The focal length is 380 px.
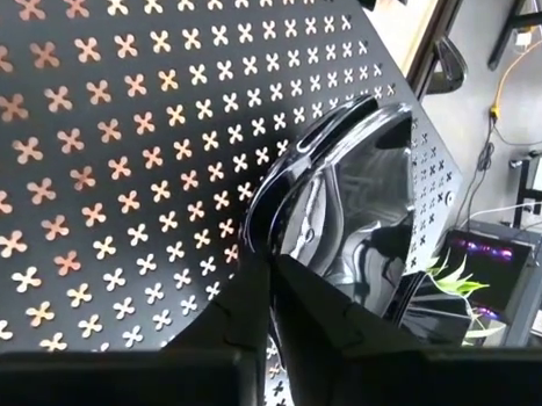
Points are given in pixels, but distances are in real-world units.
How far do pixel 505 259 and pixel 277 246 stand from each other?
2.90m

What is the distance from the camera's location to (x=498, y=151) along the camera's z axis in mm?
3226

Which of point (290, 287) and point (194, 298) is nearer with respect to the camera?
point (290, 287)

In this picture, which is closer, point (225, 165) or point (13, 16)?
point (13, 16)

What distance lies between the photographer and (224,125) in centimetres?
13.4

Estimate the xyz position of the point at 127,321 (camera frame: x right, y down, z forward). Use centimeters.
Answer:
(-4.8, 3.9, 12.0)

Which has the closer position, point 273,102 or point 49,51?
point 49,51

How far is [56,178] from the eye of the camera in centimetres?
9.8

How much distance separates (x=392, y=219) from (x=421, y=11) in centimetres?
39.9

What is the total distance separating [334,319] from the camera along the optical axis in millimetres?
68

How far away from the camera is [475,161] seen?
2.96 metres

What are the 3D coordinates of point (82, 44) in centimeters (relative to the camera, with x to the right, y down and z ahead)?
(-5.1, -4.3, 9.7)

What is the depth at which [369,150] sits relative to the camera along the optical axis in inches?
5.18

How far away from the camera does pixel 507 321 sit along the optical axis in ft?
7.73

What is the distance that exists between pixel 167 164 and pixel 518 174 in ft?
13.63

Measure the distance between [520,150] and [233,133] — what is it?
409.3 centimetres

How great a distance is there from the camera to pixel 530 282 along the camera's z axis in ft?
8.11
